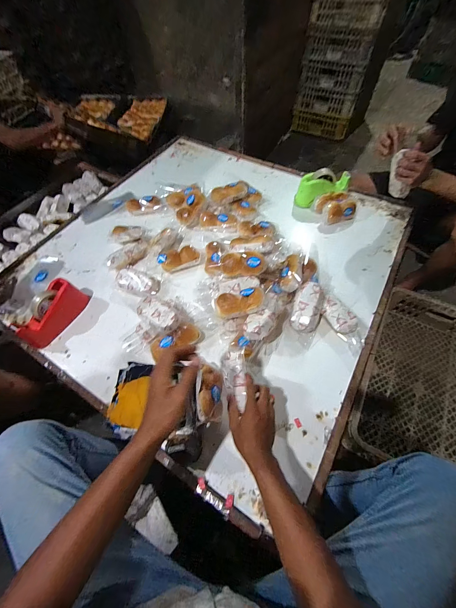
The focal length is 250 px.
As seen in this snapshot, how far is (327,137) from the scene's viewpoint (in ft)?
5.64

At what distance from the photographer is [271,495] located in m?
0.39

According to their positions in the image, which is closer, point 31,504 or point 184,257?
point 31,504

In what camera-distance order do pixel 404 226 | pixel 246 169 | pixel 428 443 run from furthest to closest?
pixel 246 169 > pixel 404 226 > pixel 428 443

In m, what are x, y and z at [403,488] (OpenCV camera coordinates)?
(0.286, 0.301, 0.408)

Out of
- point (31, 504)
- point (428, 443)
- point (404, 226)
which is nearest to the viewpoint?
point (31, 504)

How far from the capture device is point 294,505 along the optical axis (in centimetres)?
38.6

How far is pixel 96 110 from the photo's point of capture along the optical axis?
1.84 meters

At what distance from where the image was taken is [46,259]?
0.94 m

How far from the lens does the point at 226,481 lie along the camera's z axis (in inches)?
21.38

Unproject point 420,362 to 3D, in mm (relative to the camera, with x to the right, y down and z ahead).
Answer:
(706, 217, 918)

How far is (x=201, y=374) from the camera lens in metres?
0.61

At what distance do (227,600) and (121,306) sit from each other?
0.68 meters

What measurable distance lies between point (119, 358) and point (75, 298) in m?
0.26

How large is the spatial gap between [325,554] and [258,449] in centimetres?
15.2

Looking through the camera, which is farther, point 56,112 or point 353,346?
point 56,112

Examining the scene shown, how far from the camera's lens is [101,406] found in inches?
25.19

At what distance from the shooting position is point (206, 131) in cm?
195.4

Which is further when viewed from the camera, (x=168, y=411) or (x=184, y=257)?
(x=184, y=257)

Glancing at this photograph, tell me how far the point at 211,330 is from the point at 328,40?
1895 mm

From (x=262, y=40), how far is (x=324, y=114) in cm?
73.4

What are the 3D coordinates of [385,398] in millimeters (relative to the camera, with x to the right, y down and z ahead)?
(539, 325, 856)

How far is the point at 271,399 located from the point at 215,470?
217mm
